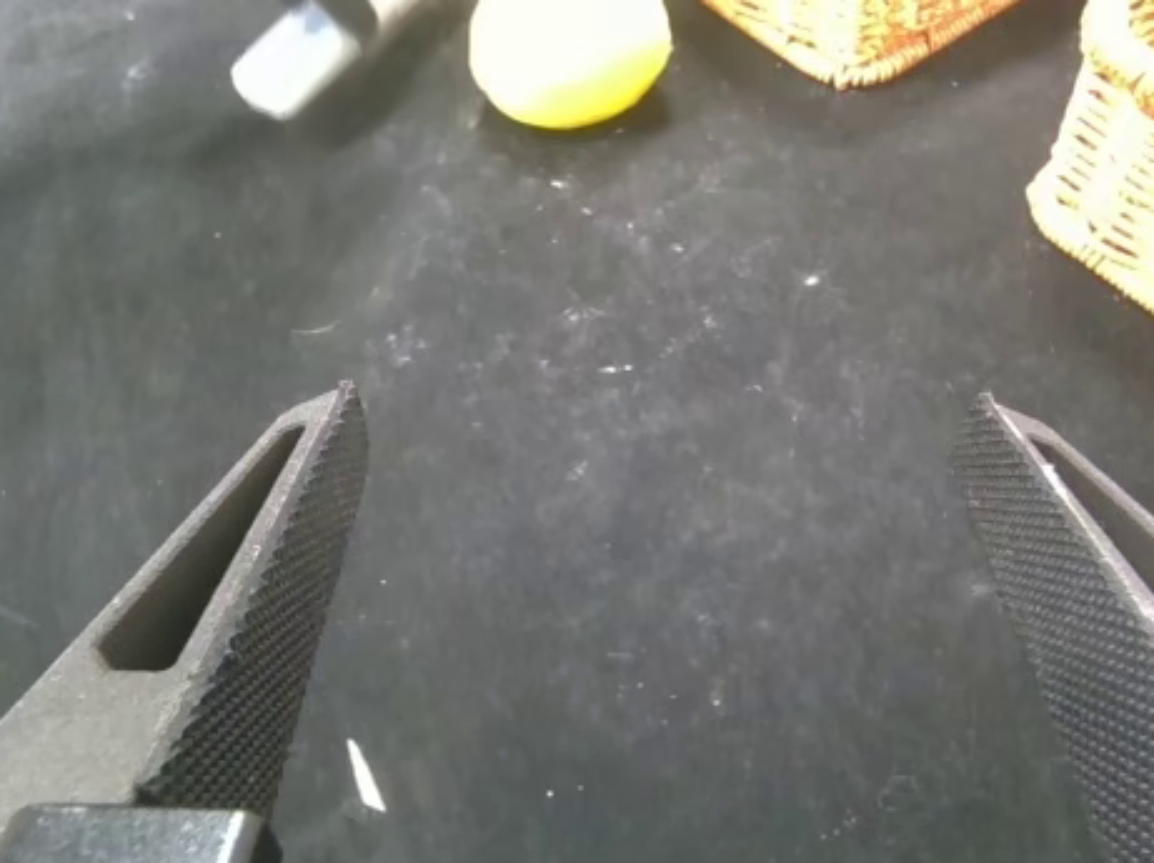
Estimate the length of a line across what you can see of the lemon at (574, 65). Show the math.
Physical size ≈ 8.0 cm
Edges: (471, 65), (664, 65)
Size in pixels = 664 - 471 = 193 px
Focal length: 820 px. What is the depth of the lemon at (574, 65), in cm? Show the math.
Depth = focal length * physical size / size in pixels = 820 * 8.0 / 193 = 34.0 cm
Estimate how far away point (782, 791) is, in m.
0.205
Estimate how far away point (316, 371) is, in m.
0.311
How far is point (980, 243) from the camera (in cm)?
27.7
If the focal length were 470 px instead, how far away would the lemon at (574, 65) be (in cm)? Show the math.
Depth = focal length * physical size / size in pixels = 470 * 8.0 / 193 = 19.5 cm
